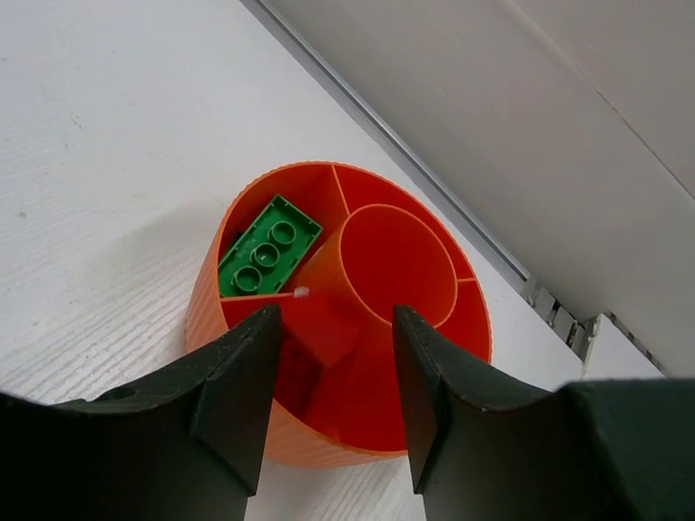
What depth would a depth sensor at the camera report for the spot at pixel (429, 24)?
Approx. 42 cm.
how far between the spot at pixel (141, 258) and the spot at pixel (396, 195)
Approx. 15 cm.
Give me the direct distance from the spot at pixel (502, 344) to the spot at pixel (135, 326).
Approx. 29 cm.
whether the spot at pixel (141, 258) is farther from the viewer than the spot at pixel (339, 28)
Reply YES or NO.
NO.
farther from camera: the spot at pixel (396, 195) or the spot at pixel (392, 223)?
The spot at pixel (396, 195).
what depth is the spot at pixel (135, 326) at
Approx. 23 cm.
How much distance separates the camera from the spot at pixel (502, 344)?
Approx. 37 cm.
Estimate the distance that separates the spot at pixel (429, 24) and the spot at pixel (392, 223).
Approx. 31 cm.
